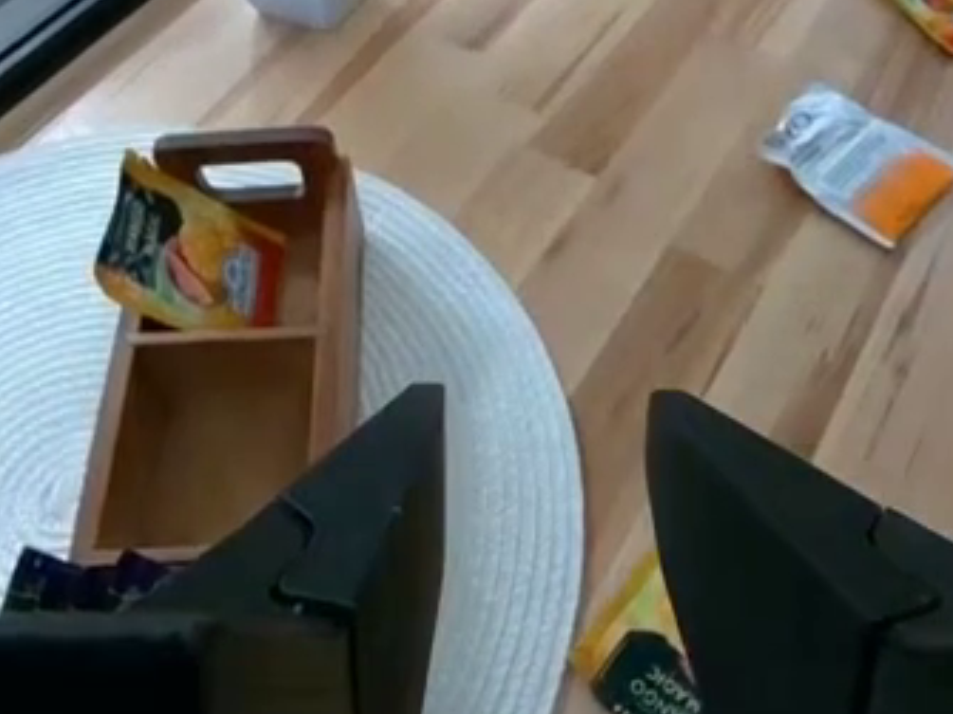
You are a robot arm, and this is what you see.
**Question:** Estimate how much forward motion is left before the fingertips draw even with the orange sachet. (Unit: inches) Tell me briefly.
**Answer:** 9.5 in along the approach axis.

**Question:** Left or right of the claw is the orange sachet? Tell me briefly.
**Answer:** I'm going with left.

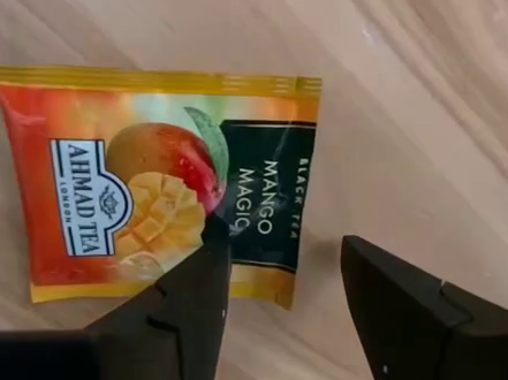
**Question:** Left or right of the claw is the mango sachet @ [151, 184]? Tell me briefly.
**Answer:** I'm going with left.

